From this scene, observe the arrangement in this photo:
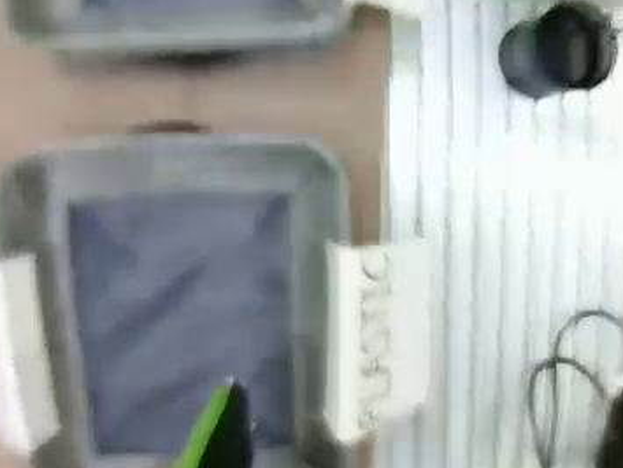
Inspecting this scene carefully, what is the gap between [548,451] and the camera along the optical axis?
0.64 m

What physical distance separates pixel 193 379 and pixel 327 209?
0.17 m

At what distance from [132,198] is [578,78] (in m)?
0.40

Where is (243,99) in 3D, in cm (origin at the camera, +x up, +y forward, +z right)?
(10.0, 46.6, -5.2)

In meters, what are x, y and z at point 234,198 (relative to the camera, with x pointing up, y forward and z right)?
(0.026, 0.463, -0.057)

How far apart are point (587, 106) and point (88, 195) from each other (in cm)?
49.8

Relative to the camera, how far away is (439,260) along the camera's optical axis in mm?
626

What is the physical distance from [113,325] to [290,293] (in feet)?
0.46

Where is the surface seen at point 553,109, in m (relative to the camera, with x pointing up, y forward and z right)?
(0.132, 0.622, 0.250)

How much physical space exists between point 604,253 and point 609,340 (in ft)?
0.33

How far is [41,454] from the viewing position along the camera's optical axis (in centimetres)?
41.4

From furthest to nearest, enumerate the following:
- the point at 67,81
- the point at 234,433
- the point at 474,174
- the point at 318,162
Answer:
1. the point at 474,174
2. the point at 67,81
3. the point at 318,162
4. the point at 234,433

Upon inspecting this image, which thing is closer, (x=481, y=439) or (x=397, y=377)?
(x=397, y=377)

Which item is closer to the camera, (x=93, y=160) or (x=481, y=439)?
(x=93, y=160)

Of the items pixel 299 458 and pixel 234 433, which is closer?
pixel 234 433

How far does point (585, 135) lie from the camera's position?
0.62 meters

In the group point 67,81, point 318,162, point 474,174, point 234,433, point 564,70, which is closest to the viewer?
point 234,433

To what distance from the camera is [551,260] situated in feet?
2.08

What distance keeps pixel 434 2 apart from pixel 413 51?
57 mm

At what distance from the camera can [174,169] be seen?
44.8cm

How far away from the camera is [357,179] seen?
48.0 cm

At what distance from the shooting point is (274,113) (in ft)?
1.54

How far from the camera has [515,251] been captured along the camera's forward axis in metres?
0.63
